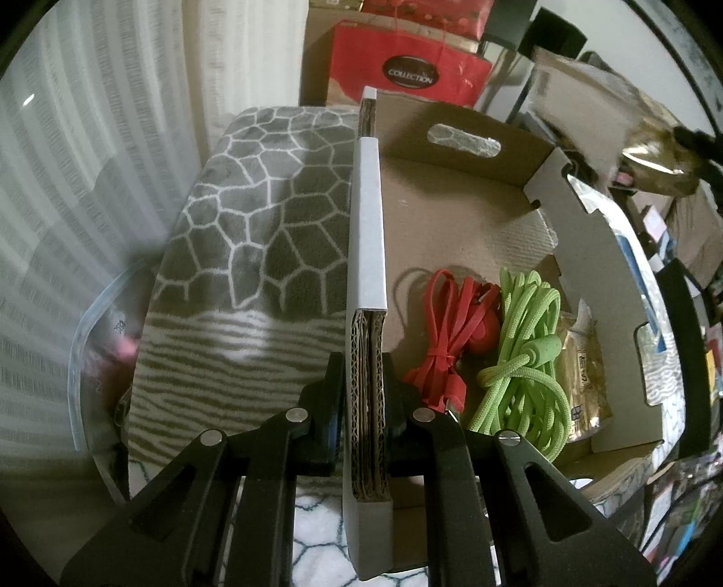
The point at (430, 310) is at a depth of 13.6 centimeters.
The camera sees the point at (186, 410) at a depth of 10.9 centimeters.
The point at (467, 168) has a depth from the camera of 21.4 centimeters.
